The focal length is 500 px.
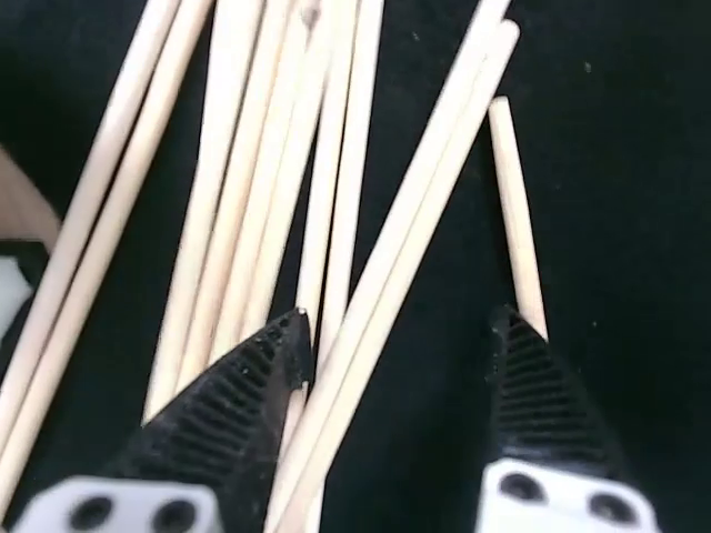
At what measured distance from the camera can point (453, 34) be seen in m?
0.125

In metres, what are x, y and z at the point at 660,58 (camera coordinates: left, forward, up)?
(-0.077, 0.124, 0.050)

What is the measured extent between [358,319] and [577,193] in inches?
2.50

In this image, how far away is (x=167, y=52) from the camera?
124mm

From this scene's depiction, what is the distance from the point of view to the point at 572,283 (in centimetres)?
12.9

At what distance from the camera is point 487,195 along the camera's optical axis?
0.128m

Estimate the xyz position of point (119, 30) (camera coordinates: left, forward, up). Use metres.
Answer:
(0.057, 0.126, 0.057)

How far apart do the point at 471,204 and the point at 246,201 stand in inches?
2.26

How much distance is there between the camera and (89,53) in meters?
0.127

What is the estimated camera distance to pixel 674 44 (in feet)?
0.406

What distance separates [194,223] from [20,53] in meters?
0.061

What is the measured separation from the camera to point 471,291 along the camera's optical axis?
13.0 cm

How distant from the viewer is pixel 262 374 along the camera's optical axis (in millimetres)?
106

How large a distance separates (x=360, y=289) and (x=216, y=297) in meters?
0.037

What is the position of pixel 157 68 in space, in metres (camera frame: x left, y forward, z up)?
(0.047, 0.125, 0.047)

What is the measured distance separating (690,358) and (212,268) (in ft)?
0.409

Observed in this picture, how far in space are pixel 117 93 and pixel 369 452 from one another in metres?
0.111

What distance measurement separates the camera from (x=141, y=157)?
126 millimetres
